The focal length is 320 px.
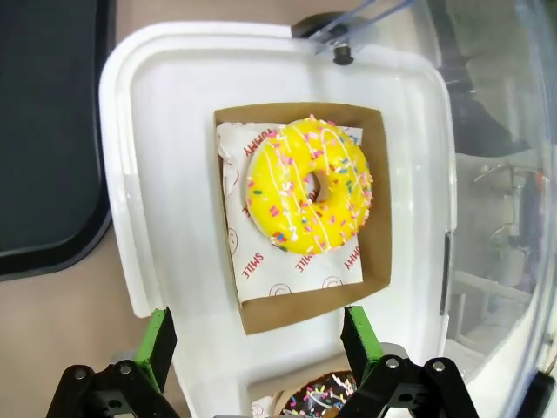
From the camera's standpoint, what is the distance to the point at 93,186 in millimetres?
184

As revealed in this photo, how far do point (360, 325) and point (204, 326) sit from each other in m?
0.125

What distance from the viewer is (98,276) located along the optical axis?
0.191 m

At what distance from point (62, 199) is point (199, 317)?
123mm

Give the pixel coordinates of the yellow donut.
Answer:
[309, 185]

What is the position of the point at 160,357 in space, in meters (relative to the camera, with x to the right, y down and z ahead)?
(-0.043, 0.053, 0.108)

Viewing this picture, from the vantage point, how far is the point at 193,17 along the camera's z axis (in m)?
0.185

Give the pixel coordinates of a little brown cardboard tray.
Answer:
[296, 308]

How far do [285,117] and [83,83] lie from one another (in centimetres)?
14.0

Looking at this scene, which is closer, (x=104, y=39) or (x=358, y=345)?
(x=358, y=345)

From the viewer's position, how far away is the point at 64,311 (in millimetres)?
186

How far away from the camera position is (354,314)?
0.122 meters

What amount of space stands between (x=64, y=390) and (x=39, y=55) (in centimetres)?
22.4

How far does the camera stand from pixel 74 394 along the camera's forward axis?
0.069m

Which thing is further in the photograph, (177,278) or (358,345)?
(177,278)

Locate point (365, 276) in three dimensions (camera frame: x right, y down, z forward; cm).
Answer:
(6.8, 4.3, 22.6)

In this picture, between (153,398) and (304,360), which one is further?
(304,360)

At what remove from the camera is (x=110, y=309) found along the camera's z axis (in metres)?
0.194

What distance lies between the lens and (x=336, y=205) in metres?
0.193
